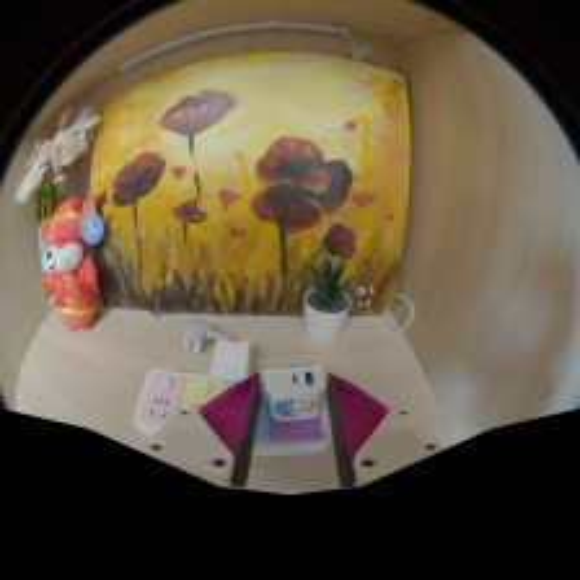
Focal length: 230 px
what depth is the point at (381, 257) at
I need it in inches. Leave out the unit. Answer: 11.7
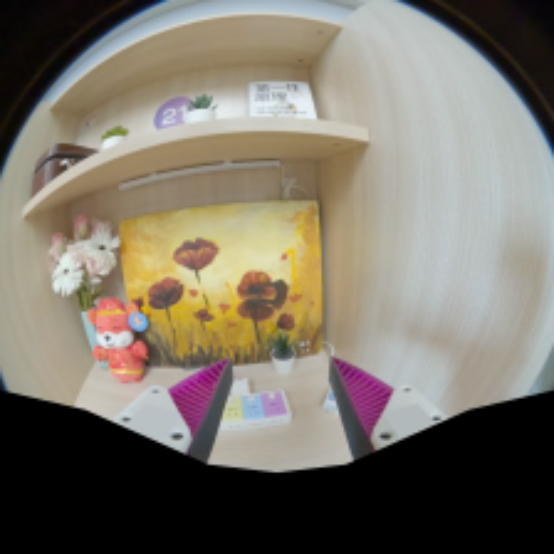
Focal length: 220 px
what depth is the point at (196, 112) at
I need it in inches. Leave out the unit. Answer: 10.4
